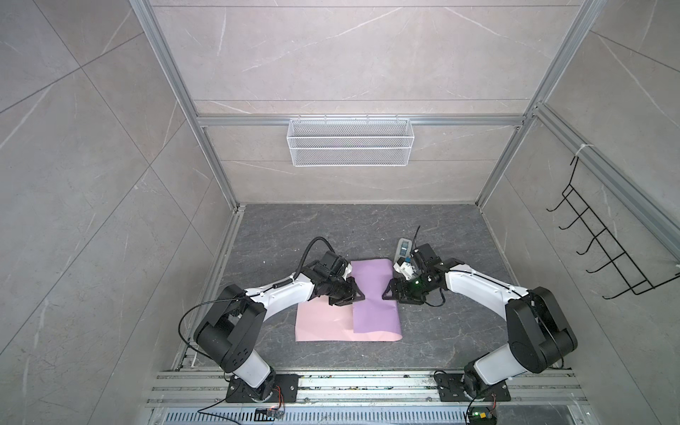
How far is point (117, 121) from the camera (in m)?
0.636
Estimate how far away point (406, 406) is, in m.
0.726
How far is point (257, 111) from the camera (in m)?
0.922
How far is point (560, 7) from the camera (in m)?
0.709
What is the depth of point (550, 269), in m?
0.824
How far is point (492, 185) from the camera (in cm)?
115.1
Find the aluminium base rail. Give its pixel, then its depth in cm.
(178, 397), 75.7 cm
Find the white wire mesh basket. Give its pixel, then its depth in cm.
(309, 147), 95.2 cm
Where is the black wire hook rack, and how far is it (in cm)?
(617, 268), 64.1 cm
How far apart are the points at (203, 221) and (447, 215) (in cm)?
104.3
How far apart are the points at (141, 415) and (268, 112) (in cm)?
99.4
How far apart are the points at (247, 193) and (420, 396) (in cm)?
104.5
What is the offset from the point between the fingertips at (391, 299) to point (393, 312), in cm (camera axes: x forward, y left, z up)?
-3.7, -0.1, -3.2
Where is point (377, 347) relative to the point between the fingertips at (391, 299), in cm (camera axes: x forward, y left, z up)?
-3.9, 5.0, -14.4
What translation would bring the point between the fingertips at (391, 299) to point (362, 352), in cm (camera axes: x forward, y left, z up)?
-4.7, 9.9, -15.5
